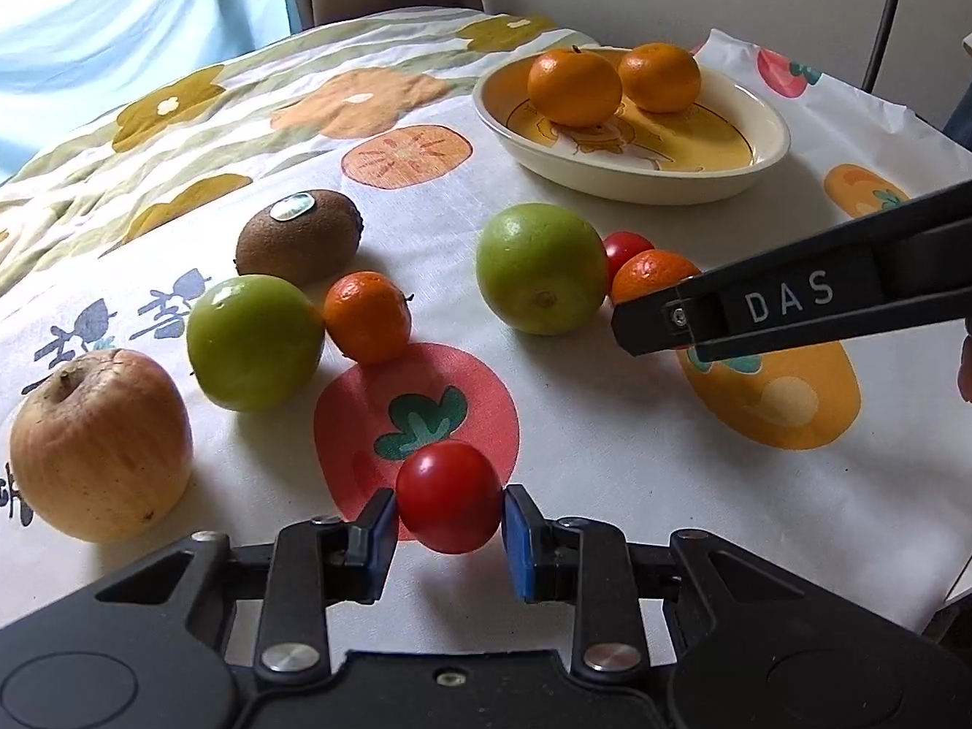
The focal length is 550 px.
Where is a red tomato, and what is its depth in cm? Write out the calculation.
Pixel: (446, 485)
Endpoints: (440, 441), (459, 553)
Span in the image = sqrt((459 - 440)^2 + (553 - 441)^2) = 114 px
True span ≈ 3.1 cm
Depth = focal length * true span / span in the image = 550 * 3.1 / 114 = 15.0 cm
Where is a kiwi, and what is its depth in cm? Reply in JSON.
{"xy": [304, 238], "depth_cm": 23.6}
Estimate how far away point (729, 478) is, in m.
0.174
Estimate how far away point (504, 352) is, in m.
0.219
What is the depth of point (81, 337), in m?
0.258
